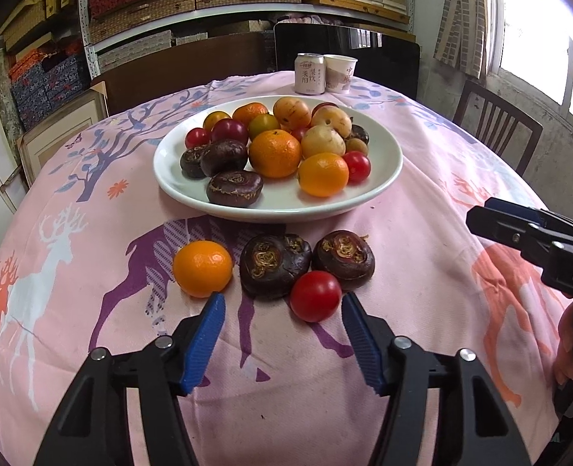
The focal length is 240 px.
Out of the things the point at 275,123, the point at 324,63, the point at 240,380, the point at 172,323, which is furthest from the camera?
the point at 324,63

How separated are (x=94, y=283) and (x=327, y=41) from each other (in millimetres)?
2985

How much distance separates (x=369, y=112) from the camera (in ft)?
1.162

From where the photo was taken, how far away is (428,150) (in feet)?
0.861

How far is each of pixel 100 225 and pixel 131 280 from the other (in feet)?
0.300

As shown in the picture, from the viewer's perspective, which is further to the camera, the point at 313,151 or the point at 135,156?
the point at 135,156

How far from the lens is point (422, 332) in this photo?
12.2 centimetres

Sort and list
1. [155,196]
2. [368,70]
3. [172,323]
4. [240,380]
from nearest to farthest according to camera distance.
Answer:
[240,380]
[172,323]
[155,196]
[368,70]

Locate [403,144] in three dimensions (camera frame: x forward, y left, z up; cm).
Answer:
(27.9, -16.0, 12.2)

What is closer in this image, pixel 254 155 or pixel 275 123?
pixel 254 155

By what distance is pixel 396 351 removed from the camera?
67 mm

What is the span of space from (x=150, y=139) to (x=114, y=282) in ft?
0.824

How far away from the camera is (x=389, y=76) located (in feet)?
3.610

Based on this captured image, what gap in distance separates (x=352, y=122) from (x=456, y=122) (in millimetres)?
747

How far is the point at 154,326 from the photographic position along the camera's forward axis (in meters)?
0.128

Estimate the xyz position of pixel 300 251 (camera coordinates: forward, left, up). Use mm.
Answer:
(144, -9, -11)

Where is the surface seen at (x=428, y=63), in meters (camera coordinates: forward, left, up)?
(1.051, -0.958, 1.137)

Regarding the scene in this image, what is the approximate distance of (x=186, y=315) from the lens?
0.135 metres

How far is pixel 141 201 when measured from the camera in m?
0.207

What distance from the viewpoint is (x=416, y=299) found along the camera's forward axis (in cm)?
13.9

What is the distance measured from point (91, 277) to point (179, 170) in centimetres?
13.6

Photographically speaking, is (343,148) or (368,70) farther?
(368,70)

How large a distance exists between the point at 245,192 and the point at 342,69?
0.408m
